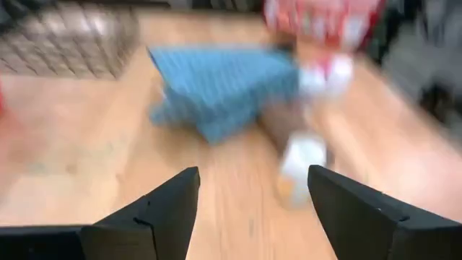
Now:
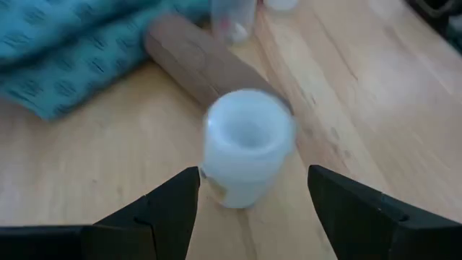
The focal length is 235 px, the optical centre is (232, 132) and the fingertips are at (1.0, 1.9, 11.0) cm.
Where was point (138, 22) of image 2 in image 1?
[259, 105]
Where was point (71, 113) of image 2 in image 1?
[219, 144]
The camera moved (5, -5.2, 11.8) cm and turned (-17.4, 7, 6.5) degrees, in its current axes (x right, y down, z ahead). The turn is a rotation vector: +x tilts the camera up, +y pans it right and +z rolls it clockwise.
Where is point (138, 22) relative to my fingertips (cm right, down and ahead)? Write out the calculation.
Match in image 1: (259, 105)
Lens distortion: small
Corrected for the turn = (259, 105) rotated by (17.4, -7, -6.5) degrees = (223, 27)
Shift in x = 223 − 138 = 85 px
Pixels from centre = 223 − 232 = -9 px
Depth = (focal length × move right − pixels from centre × move ahead) ÷ shift = (235 × 5 − (-9) × 11.8) ÷ 85 = (1175 − (-106.2)) ÷ 85 = 1281.2 ÷ 85 = 15.1 cm
Right of the camera = (x − centre x) × depth ÷ focal length = (138 − 232) × 15.1 ÷ 235 = -6.0 cm
Down from the camera = (y − centre y) × depth ÷ focal length = (22 − 132) × 15.1 ÷ 235 = -7.1 cm
Offset = (right, down, depth) − fingertips = (-6.0, -7.1, 15.1) − (1.0, 1.9, 11.0) = (-7.0, -9.0, 4.1) cm
Would closing now pinch that exact spot? no
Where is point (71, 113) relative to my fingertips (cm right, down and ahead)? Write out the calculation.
Match in image 1: (219, 144)
Lens distortion: small
Corrected for the turn = (219, 144) rotated by (17.4, -7, -6.5) degrees = (186, 74)
Shift in x = 186 − 71 = 115 px
Pixels from centre = 186 − 232 = -46 px
Depth = (focal length × move right − pixels from centre × move ahead) ÷ shift = (235 × 5 − (-46) × 11.8) ÷ 115 = (1175 − (-542.8)) ÷ 115 = 1717.8 ÷ 115 = 14.9 cm
Right of the camera ≈ -10.4 cm
Down from the camera ≈ -1.2 cm
Offset = (right, down, depth) − fingertips = (-10.4, -1.2, 14.9) − (1.0, 1.9, 11.0) = (-11.4, -3.1, 3.9) cm
Would closing now pinch that exact spot? no
